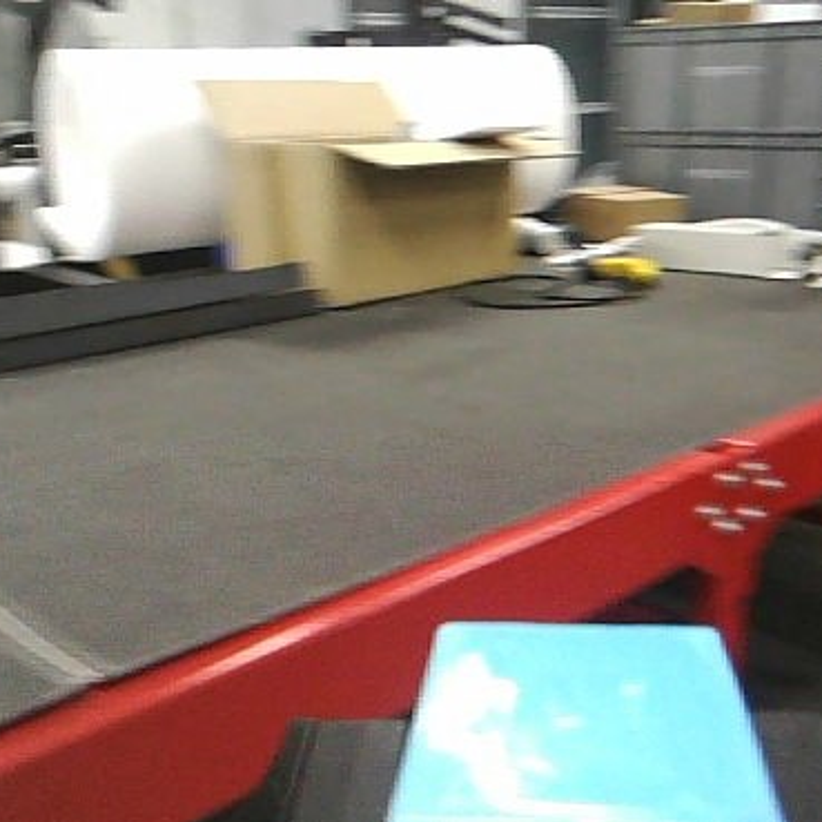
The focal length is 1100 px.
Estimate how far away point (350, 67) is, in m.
2.002
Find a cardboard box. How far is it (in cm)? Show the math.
Pixel: (602, 212)
Opposite edges: (562, 213), (685, 213)
Size in pixels = 685 - 562 = 123 px
Physical size ≈ 25.0 cm
Distance = focal length × physical size / size in pixels = 1100 × 25.0 / 123 = 223.6 cm
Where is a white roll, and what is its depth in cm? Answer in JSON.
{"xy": [132, 154], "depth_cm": 176.3}
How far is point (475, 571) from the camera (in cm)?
85.3
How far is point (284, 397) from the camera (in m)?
1.275
